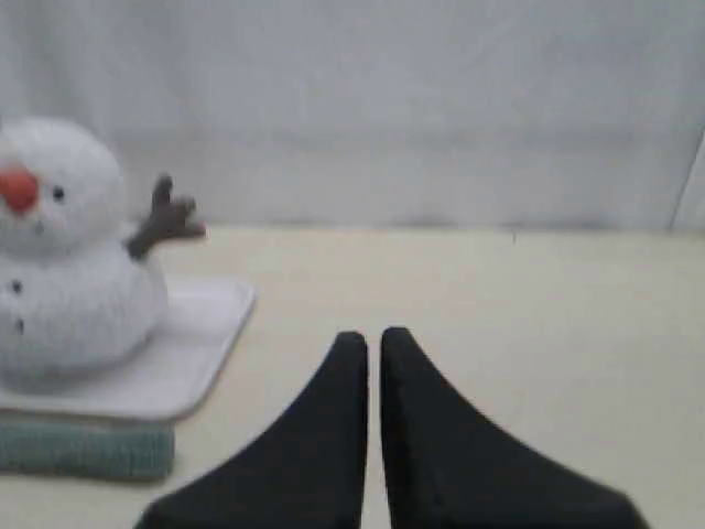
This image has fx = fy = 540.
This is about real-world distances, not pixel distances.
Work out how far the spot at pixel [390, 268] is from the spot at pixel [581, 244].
approximately 24.4 cm
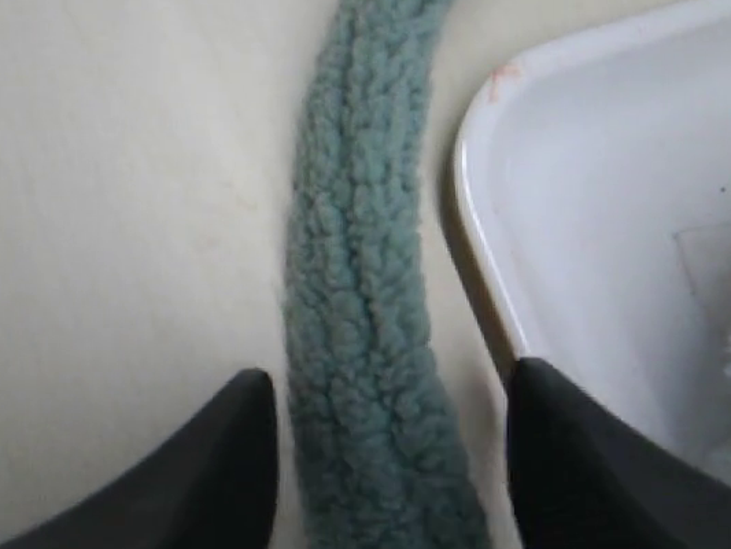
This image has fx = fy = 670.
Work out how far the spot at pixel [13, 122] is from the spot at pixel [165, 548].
approximately 9.5 cm
